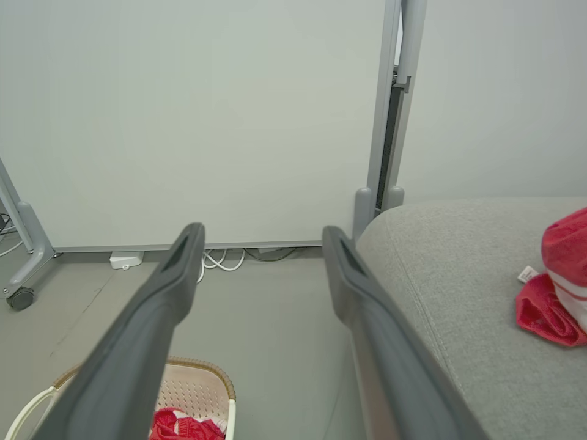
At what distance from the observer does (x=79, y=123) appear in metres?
0.666

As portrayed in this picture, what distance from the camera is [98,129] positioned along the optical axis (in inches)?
26.61

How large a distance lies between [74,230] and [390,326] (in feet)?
3.322

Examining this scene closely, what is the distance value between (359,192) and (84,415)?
78.1 centimetres

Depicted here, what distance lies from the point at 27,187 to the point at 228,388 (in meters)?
0.796

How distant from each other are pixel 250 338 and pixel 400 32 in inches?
28.91

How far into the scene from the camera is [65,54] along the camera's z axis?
1.927ft

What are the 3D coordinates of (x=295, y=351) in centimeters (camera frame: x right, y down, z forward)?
(0.2, 28.8, 65.8)

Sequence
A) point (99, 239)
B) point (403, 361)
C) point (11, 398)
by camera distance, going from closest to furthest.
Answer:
point (403, 361)
point (11, 398)
point (99, 239)

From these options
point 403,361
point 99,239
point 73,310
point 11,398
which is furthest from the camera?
point 99,239

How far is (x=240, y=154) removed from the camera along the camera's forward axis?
728 millimetres

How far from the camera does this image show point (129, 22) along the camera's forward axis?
0.566 meters

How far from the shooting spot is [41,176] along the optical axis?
28.79 inches

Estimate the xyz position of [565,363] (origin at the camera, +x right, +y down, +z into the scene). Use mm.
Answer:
(210, 111, 238)

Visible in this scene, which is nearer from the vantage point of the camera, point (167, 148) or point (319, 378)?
point (319, 378)

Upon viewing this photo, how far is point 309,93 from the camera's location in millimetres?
661

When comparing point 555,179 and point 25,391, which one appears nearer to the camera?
point 25,391

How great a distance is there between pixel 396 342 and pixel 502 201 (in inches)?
20.37

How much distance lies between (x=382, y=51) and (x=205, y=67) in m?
0.374

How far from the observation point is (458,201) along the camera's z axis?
1.608 feet

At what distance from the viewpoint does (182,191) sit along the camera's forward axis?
2.533 feet

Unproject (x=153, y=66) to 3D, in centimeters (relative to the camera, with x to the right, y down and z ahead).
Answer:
(-30.4, -33.5, 61.2)

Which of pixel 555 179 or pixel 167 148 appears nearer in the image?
pixel 167 148
